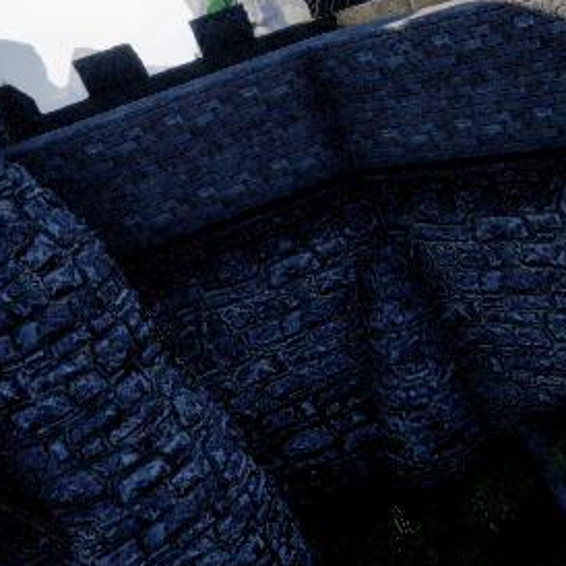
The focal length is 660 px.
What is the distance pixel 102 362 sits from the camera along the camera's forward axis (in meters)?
11.7

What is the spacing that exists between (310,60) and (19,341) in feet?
23.1

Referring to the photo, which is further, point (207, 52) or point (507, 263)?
point (207, 52)

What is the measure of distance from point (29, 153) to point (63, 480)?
5.77m

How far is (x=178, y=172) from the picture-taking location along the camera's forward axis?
43.2 feet

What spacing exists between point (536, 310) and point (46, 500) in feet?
32.2

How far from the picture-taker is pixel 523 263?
12.8 m

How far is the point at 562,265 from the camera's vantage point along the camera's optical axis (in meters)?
12.3

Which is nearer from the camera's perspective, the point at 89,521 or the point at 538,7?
the point at 538,7

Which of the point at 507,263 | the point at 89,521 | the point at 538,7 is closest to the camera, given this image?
the point at 538,7

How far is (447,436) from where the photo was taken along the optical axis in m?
15.2

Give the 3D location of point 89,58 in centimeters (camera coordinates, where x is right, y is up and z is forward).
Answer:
(-440, 532, 1627)

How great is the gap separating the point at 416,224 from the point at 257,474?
618 cm

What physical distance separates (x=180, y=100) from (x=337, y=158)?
3.19m

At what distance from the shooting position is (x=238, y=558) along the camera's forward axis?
13230 mm

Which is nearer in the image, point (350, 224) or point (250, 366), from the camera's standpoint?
point (350, 224)

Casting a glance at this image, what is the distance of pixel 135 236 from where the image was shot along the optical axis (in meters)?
13.6

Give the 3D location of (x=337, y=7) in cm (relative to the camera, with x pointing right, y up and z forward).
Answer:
(143, 691, 1619)

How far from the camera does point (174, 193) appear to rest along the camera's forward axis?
43.7ft

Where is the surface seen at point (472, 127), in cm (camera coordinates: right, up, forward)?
(339, 280, 1128)

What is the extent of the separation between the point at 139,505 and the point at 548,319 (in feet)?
28.2

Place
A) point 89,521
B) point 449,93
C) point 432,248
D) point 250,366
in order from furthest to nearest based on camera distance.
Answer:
point 250,366
point 432,248
point 89,521
point 449,93

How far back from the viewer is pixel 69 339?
11502mm
